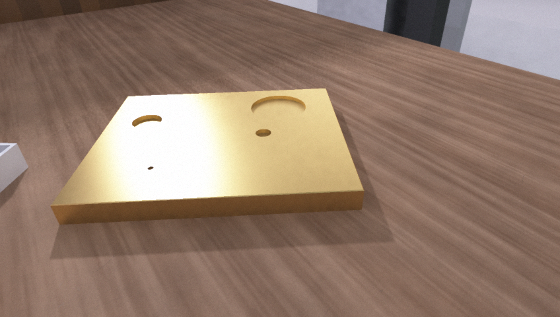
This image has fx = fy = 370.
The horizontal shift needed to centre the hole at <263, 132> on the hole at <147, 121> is 99 mm.
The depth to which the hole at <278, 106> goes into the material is 3 mm.
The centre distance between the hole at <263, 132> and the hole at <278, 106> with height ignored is 46 mm.
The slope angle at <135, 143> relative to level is 0 degrees.
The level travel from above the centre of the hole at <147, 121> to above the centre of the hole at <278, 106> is 110 mm.
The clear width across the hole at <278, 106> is 47 mm.
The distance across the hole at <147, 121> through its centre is 24 mm.
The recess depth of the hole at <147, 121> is 4 mm.
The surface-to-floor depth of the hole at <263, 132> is 3 mm.
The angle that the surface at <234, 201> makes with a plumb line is 0 degrees.
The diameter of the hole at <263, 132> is 12 mm.
